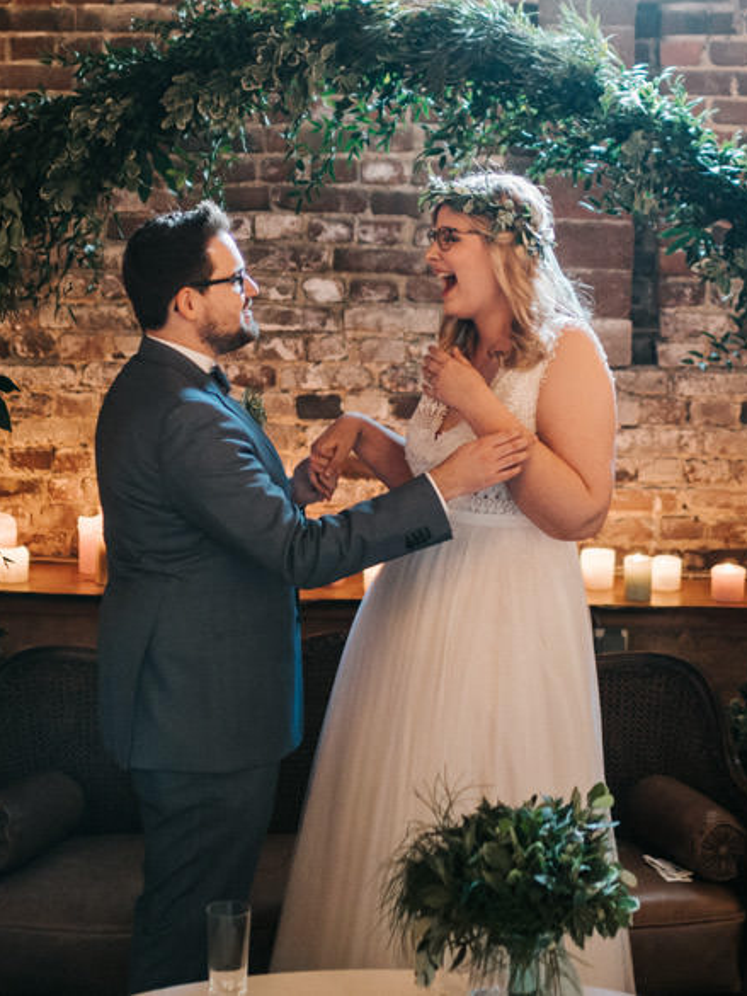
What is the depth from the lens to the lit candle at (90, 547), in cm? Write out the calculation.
Edges: (90, 514), (92, 580)
True size across the line of sight: about 18.1 cm
Size in pixels = sqrt((92 - 90)^2 + (580 - 514)^2) = 66 px
Focal length: about 1460 px
Depth = focal length * true size / size in pixels = 1460 * 18.1 / 66 = 400.4 cm
